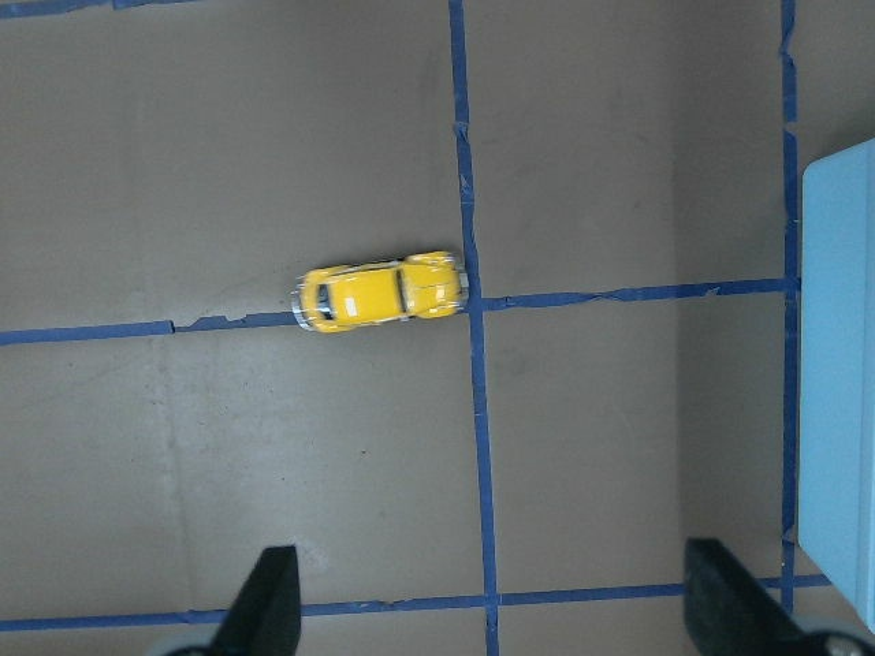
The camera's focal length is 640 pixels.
Query: Does a 0.02 meters opening suffice to grasp the yellow beetle car at [338, 299] across its width? Return JSON.
Result: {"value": false}
Query: Find the distance between the yellow beetle car at [338, 299] and the camera. Use meters. A rough figure will do. Return JSON.
Result: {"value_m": 0.46}
Query: Distance of the yellow beetle car at [338, 299] relative to the light blue bin at [837, 457] in meters? A rough figure will do. Return JSON.
Result: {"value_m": 0.37}
Query: Along whichever side is longest, how long is the yellow beetle car at [338, 299] in meters? A rough figure will do. Return JSON.
Result: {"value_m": 0.13}
